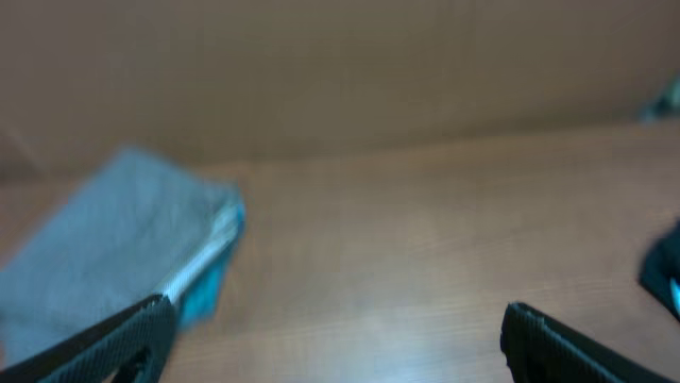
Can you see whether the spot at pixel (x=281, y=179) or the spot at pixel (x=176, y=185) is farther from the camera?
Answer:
the spot at pixel (x=281, y=179)
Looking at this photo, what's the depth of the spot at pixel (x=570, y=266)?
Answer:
54.8 cm
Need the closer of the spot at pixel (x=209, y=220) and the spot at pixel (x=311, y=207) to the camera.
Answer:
the spot at pixel (x=209, y=220)
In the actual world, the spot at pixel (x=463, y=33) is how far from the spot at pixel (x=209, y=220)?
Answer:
51.5 cm
